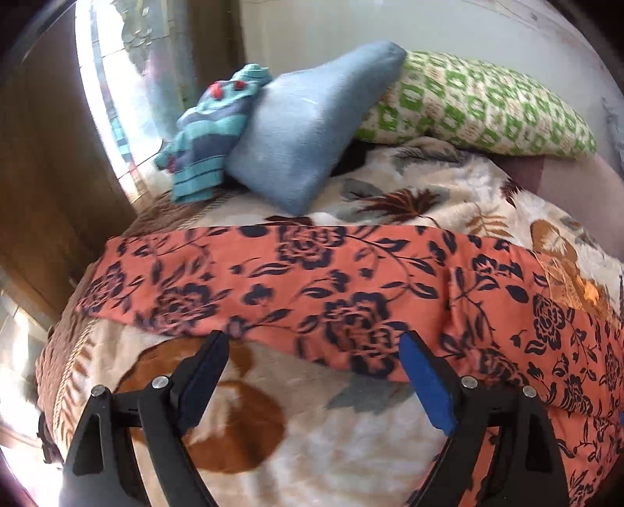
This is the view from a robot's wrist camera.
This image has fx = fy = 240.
1. i need the depth for the leaf-patterned blanket at (332, 449)
Measure in centimeters. Spell it out.
twelve centimetres
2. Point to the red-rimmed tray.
no red-rimmed tray visible
3. Okay, point (483, 362) versus the blue cushion: which one's closer to the camera?
point (483, 362)
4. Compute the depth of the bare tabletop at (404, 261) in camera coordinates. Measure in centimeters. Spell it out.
not found
5. Taking depth into account, what's the distance between point (293, 121) and the striped teal knit garment at (211, 129), in centimeters? Spell it out.
ten centimetres
6. What distance is the green patterned pillow at (480, 105) from the camera at, in centimeters? Spell it out.
twenty-four centimetres
